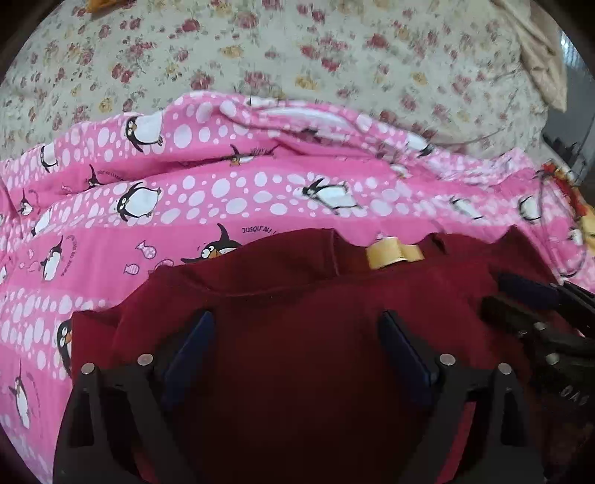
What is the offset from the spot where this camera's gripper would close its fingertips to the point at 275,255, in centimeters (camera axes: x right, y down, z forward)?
(-1.2, -3.1, 0.2)

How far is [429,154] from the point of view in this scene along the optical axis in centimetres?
24.8

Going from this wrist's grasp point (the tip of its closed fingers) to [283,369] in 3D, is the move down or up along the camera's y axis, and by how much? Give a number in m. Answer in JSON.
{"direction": "down", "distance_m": 0.018}

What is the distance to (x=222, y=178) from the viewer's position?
210mm

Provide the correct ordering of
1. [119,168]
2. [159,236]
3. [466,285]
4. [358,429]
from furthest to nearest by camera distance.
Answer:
1. [119,168]
2. [159,236]
3. [466,285]
4. [358,429]

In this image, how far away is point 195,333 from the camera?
0.086 metres

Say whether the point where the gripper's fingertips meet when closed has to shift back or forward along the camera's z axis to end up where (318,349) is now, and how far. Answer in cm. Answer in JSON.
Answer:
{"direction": "back", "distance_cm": 3.2}

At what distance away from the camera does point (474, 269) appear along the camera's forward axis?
13.3cm

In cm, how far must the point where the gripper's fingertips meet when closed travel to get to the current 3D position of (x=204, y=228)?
9.7

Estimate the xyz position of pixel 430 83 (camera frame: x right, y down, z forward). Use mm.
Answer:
(200, -251, 233)

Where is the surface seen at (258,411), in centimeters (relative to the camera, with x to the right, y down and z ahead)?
(-1.7, 6.8, 7.8)

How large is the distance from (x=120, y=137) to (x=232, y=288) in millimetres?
211

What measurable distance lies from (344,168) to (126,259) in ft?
0.731

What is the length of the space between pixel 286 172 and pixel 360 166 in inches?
3.29

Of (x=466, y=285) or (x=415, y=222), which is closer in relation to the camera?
(x=466, y=285)

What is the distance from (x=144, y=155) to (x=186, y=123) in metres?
0.054

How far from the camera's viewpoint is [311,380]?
8.9 cm

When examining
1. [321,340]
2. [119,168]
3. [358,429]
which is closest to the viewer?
[358,429]

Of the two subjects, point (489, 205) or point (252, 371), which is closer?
point (252, 371)

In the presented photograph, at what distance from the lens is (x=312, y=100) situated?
0.211m

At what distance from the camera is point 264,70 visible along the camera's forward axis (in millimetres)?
200

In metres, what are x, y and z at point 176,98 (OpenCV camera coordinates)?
(-0.136, -0.169, 0.189)

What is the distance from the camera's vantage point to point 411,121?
0.764 ft

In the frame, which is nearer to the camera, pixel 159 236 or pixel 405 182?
pixel 159 236

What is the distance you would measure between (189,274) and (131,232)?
0.307ft

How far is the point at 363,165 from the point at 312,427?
0.243 m

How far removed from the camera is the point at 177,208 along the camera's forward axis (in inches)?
7.31
